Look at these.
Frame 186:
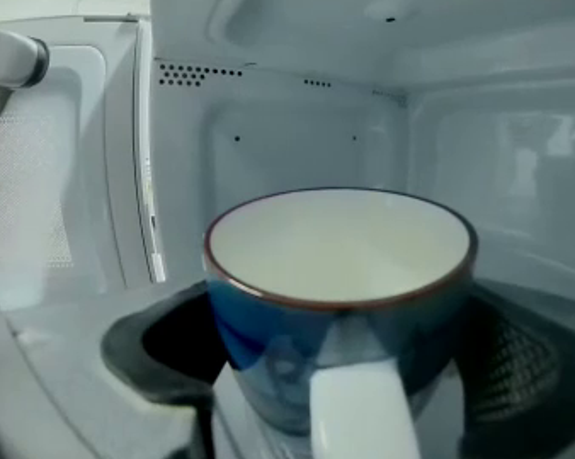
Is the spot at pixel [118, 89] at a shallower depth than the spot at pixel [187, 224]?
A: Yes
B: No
A

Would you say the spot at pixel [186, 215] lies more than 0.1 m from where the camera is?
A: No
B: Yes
B

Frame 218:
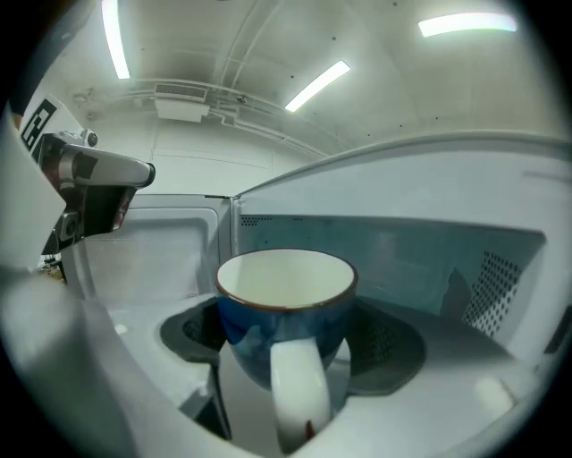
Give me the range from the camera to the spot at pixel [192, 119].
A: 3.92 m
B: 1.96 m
B

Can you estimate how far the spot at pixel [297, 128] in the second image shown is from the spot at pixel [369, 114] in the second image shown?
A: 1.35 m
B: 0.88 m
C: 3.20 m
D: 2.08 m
D

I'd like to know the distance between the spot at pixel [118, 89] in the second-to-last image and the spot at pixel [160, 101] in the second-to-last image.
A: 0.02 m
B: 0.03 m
B

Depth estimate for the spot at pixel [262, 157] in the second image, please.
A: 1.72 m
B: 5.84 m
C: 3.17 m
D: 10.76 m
C

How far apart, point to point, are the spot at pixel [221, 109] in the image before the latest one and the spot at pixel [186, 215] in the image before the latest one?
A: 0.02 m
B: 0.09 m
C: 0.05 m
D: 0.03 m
B

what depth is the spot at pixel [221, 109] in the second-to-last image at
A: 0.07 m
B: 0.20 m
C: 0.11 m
B

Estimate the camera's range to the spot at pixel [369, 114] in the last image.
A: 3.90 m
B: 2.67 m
B

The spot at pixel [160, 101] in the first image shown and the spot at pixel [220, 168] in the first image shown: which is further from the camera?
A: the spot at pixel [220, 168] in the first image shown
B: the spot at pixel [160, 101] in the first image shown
A

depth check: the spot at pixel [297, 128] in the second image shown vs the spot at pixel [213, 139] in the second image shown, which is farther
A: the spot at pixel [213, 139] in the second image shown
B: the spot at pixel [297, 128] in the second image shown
B

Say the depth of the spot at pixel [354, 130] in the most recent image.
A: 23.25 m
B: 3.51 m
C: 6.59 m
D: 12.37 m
B

